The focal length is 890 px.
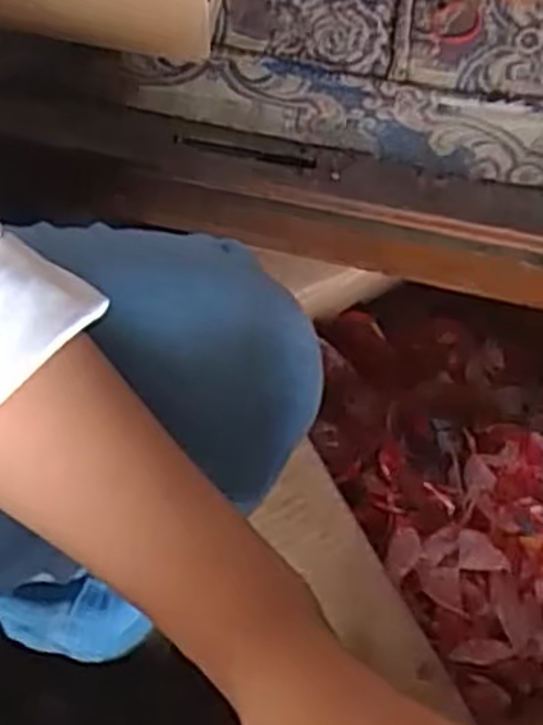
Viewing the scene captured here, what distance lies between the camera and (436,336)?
82.9 cm

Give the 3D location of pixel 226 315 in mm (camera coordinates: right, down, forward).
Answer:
(-19, -20, 370)

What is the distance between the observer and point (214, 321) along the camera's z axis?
366 mm

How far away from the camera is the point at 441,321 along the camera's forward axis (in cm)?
82.4

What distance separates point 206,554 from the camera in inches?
12.02

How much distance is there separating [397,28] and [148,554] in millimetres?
400

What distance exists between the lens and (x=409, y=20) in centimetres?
57.0

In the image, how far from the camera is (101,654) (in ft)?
2.35

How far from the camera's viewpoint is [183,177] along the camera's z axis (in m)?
0.60

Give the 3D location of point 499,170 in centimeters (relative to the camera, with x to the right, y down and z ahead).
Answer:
(14.5, -12.4, 58.1)

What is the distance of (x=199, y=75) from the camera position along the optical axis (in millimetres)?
565

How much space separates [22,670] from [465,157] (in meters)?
0.53

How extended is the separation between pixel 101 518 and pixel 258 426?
9.0cm

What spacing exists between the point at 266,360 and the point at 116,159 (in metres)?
0.27

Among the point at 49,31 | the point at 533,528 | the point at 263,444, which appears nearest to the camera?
the point at 263,444

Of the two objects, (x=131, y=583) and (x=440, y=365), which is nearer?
(x=131, y=583)

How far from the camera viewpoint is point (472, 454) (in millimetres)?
759

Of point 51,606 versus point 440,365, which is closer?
point 51,606

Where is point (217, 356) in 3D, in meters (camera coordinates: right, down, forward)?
(-0.022, -0.003, 0.364)

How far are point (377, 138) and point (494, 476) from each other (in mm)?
300

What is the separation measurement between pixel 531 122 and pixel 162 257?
0.29 metres

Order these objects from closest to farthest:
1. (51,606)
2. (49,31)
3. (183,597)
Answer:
(183,597)
(49,31)
(51,606)

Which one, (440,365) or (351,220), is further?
(440,365)
